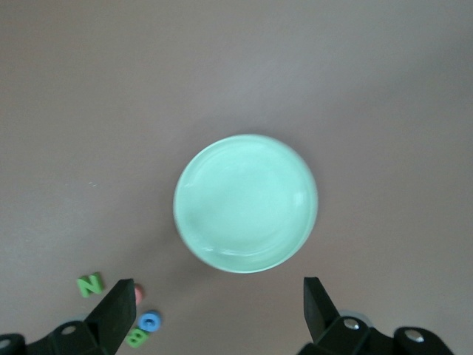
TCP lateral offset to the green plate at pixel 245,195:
right by 24 mm
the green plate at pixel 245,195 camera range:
420 mm
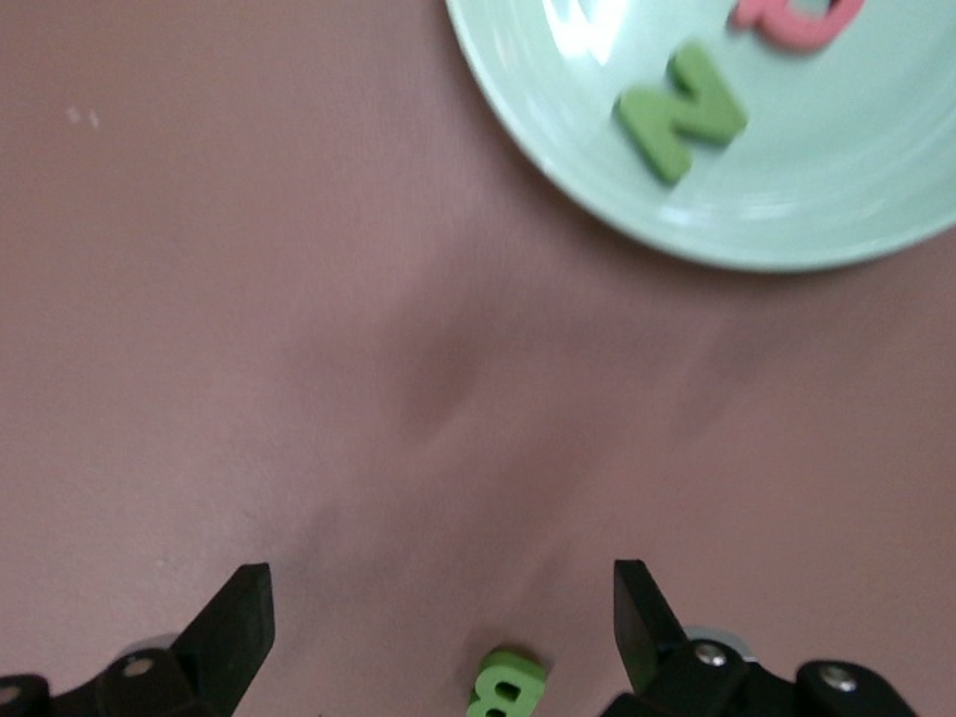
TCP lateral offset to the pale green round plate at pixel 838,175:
right by 123 mm
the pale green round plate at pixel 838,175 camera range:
180 mm
